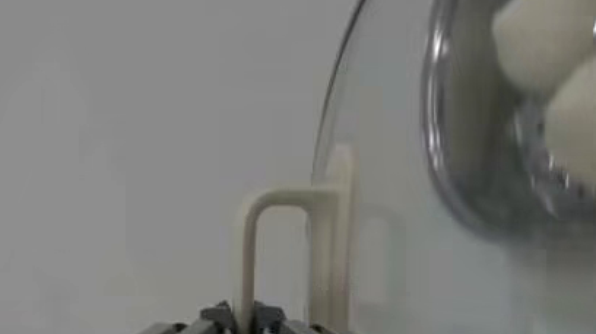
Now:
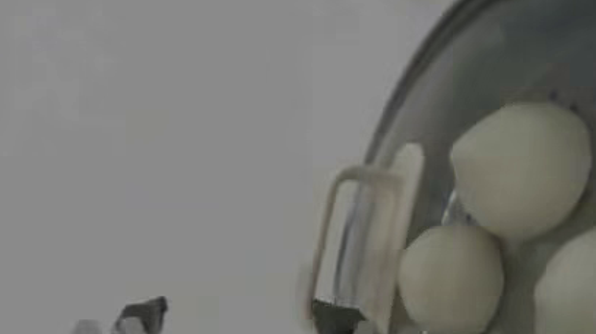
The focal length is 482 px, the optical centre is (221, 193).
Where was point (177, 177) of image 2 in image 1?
[234, 31]
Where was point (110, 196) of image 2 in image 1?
[169, 56]
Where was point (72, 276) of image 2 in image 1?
[138, 138]
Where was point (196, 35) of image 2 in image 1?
out of view
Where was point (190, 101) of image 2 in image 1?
out of view
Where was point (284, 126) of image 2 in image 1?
out of view
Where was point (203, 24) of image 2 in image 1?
out of view
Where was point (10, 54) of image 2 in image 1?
out of view
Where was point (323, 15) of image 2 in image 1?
out of view
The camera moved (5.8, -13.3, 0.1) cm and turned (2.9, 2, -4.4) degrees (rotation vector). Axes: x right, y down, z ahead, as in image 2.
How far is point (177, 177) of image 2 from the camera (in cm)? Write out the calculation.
Same point in image 1: (234, 31)
Lens distortion: small
Corrected for the turn = (234, 31) rotated by (-2.9, -2, 4.4) degrees = (228, 59)
Shift in y = 59 - 177 = -118 px
Pixels from centre = 59 - 193 = -134 px
Depth = (focal length * move down - pixels from centre * move ahead) / shift = (482 * (-13.3) - (-134) * 0.1) / (-118) = (-6410.6 - (-13.4)) / (-118) = -6397.2 / (-118) = 54.2 cm
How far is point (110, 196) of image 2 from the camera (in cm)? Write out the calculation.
Same point in image 1: (169, 56)
Lens distortion: small
Corrected for the turn = (169, 56) rotated by (-2.9, -2, 4.4) degrees = (162, 77)
Shift in y = 77 - 196 = -119 px
Pixels from centre = 77 - 193 = -116 px
Depth = (focal length * move down - pixels from centre * move ahead) / shift = (482 * (-13.3) - (-116) * 0.1) / (-119) = (-6410.6 - (-11.6)) / (-119) = -6399 / (-119) = 53.8 cm
